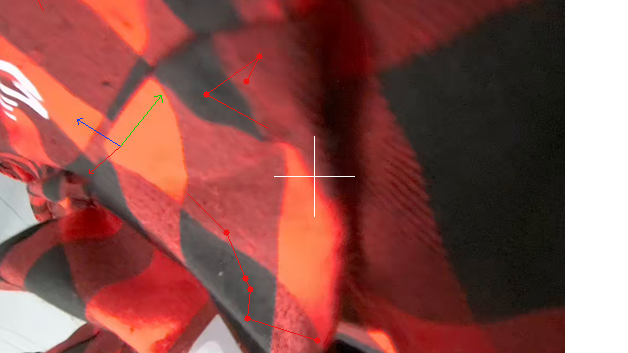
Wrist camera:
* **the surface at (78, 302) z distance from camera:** 16 centimetres
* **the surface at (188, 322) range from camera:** 15 centimetres
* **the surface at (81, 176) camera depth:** 17 centimetres
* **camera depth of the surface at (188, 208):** 10 centimetres
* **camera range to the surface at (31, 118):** 16 centimetres
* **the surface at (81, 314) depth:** 16 centimetres
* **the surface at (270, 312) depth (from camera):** 10 centimetres
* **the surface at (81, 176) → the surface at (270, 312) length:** 12 centimetres
